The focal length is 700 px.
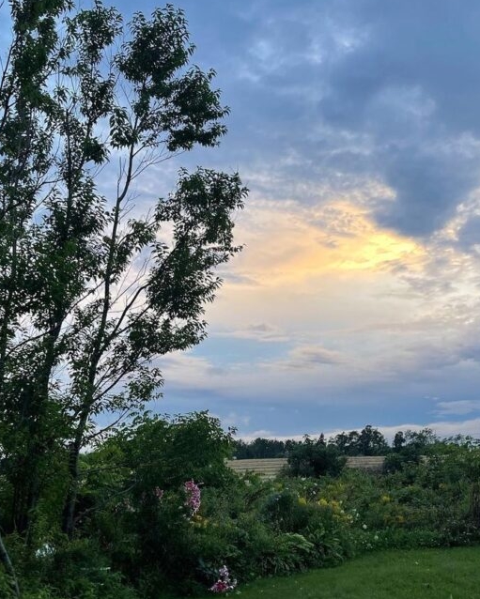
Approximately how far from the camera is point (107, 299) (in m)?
9.68

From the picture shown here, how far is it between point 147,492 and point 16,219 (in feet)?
14.1

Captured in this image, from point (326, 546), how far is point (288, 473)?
28.0 ft

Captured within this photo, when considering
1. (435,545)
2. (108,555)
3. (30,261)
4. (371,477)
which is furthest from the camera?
(371,477)

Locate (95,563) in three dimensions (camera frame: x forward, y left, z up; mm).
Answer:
(8676, 1823, -3335)

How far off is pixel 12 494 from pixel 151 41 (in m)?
6.61

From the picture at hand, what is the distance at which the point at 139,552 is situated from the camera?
959cm

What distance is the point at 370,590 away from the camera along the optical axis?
9.01 m

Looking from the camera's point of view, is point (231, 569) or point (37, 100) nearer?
point (37, 100)

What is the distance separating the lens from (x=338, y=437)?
1033 inches

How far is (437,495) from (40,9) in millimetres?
12322

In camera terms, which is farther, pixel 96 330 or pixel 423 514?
pixel 423 514

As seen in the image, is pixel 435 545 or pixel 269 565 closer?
pixel 269 565

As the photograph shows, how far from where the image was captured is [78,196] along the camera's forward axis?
9037 millimetres

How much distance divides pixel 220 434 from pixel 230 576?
2196 millimetres

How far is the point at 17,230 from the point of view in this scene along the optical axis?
274 inches

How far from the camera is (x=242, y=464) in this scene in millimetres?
22106

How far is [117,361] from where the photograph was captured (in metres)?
9.61

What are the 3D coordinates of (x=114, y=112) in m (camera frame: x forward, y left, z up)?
(10.12, 1.79, 2.66)

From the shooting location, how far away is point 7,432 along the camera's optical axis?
736 centimetres

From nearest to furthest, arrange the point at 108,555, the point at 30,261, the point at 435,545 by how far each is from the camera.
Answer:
the point at 30,261 → the point at 108,555 → the point at 435,545

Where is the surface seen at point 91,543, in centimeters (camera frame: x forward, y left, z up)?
(904, 195, -320)

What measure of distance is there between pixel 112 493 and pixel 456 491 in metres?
8.75
